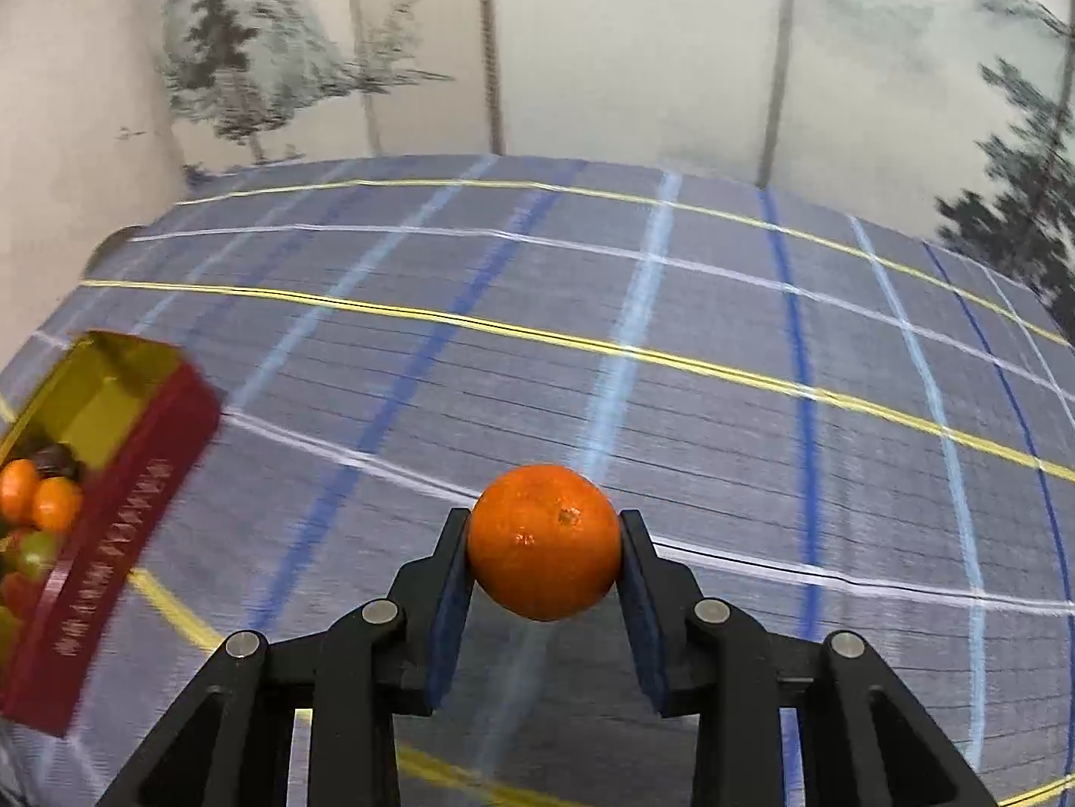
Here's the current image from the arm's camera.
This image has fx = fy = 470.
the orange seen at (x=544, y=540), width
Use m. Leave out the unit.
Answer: 0.035
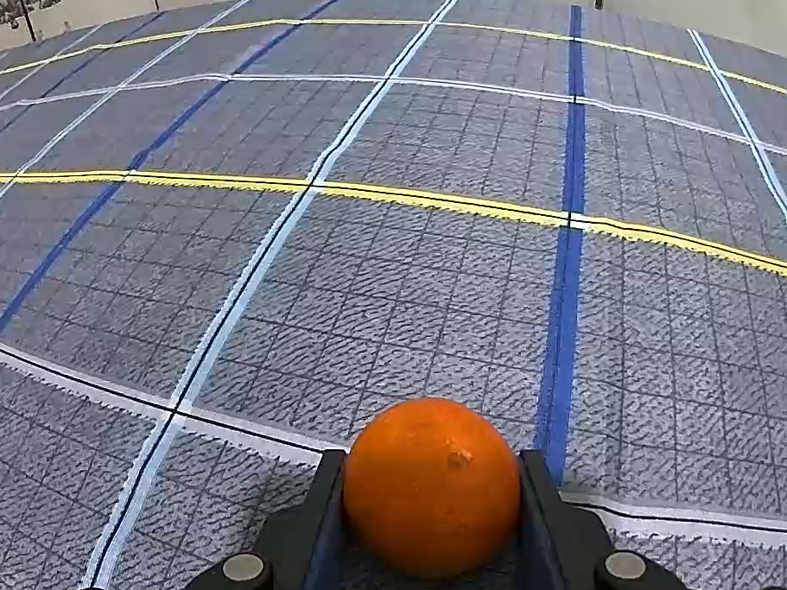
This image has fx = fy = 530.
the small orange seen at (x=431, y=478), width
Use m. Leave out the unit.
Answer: 0.037
